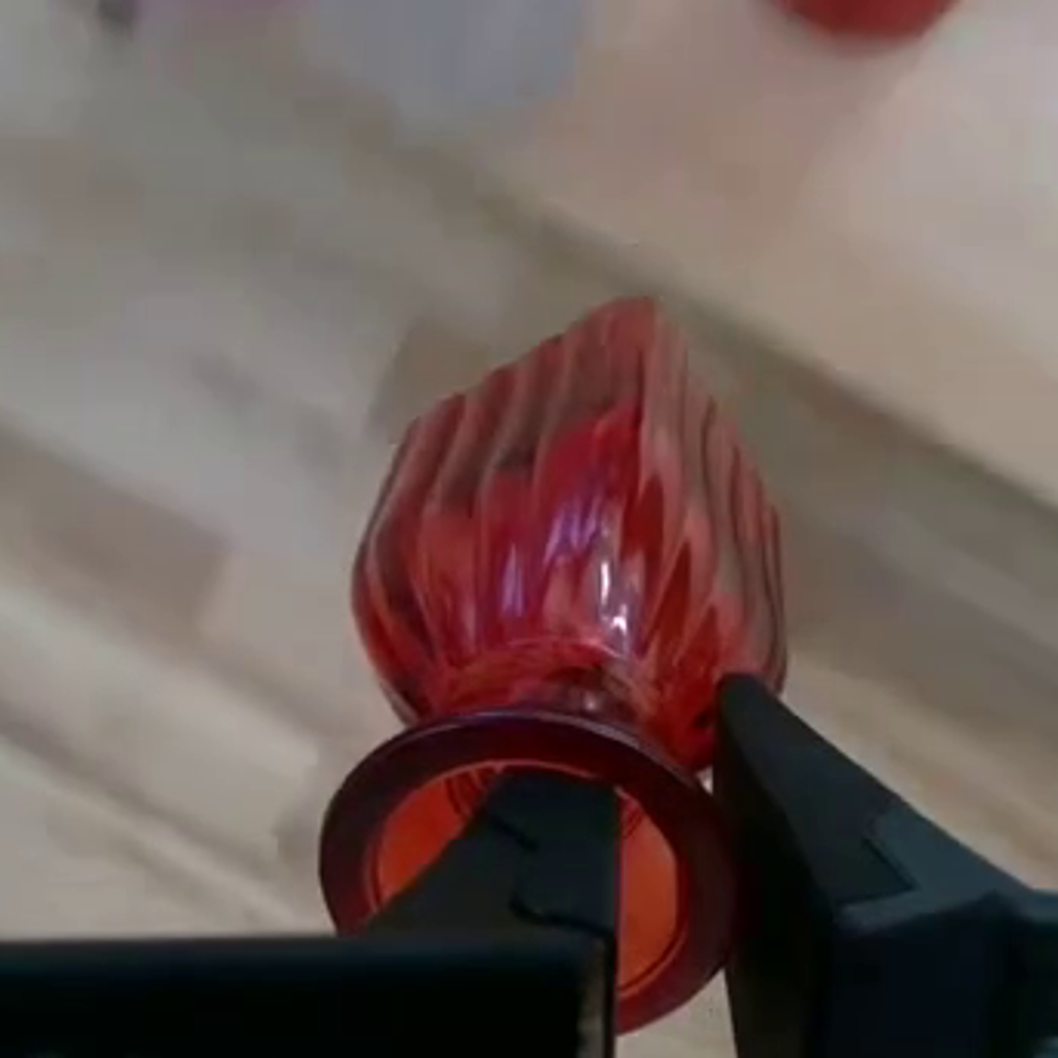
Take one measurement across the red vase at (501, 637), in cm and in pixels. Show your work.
Real size ≈ 4.2 cm
Opposite edges: (356, 608), (716, 680)
Size in the image = √((716 − 356)² + (680 − 608)²) = 367 px
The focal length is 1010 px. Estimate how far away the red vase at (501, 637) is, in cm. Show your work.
Distance from the camera = focal length × real size ÷ size in the image = 1010 × 4.2 ÷ 367 = 11.6 cm
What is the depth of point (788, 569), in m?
0.277
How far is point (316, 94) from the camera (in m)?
0.278
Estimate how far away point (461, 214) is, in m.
0.277
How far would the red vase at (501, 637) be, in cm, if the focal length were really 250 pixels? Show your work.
Distance from the camera = focal length × real size ÷ size in the image = 250 × 4.2 ÷ 367 = 2.9 cm
